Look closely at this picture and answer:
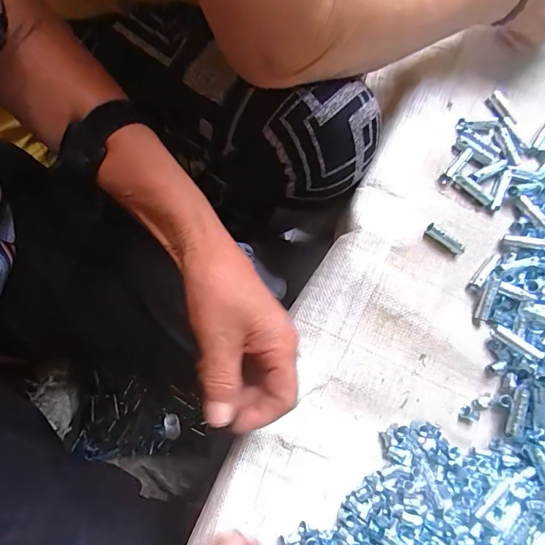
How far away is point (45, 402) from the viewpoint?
42.1 centimetres

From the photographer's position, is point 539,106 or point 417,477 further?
point 539,106

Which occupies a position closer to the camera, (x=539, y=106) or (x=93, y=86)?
(x=93, y=86)

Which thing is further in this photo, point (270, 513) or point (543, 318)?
point (543, 318)

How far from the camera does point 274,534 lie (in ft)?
0.917

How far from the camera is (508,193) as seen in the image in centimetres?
41.5

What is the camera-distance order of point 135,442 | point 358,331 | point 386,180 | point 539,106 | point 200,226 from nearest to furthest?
point 200,226
point 358,331
point 386,180
point 539,106
point 135,442

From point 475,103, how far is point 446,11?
10.7cm

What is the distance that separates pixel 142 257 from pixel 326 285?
19.7 centimetres

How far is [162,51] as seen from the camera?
38.9 centimetres

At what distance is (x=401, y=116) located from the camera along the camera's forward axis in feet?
1.372

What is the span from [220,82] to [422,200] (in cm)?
21.3

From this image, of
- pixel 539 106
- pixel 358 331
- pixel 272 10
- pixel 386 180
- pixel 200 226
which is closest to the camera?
pixel 200 226

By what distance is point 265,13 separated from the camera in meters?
0.303

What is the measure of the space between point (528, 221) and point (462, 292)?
100 millimetres

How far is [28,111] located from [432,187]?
35.0 centimetres

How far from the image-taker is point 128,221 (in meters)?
0.407

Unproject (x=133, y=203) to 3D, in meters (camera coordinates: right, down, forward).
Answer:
(-0.101, -0.048, 0.286)

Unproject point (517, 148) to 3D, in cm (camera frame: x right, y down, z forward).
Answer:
(24.0, -11.9, 43.4)

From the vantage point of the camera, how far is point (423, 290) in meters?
0.370

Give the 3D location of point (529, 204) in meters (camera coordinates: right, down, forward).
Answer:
(0.242, -0.062, 0.414)

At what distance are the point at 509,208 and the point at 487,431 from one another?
8.36 inches

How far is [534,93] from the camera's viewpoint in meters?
0.477
